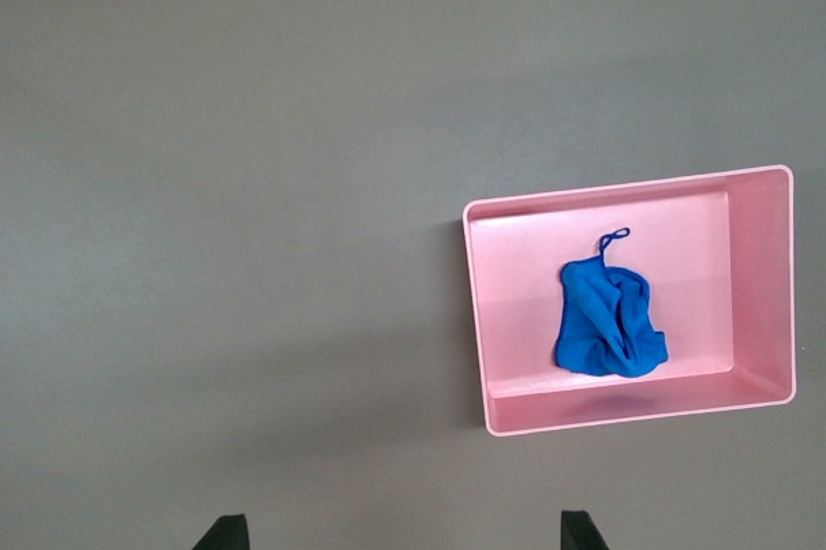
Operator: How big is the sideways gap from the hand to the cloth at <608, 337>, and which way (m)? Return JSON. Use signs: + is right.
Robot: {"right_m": 0.191}
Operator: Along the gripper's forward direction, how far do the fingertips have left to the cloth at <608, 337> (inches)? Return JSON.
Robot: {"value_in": 15.5}
